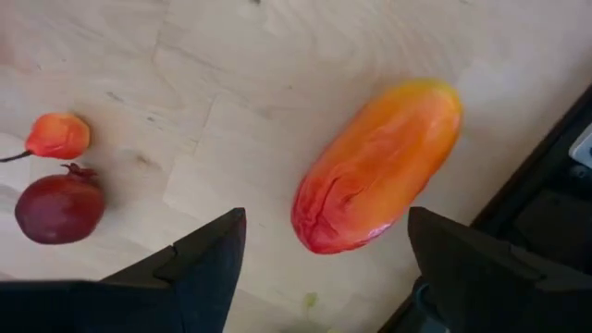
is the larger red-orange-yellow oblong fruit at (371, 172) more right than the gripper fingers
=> Yes.
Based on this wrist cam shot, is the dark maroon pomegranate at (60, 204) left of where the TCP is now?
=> Yes.
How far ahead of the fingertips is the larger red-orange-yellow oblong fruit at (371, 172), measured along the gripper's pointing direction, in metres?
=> 0.044 metres.
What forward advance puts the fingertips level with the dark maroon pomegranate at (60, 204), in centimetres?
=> 7.2 centimetres.
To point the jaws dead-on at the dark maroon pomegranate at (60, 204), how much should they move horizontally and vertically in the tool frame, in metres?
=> 0.161 metres left / 0.032 metres down.
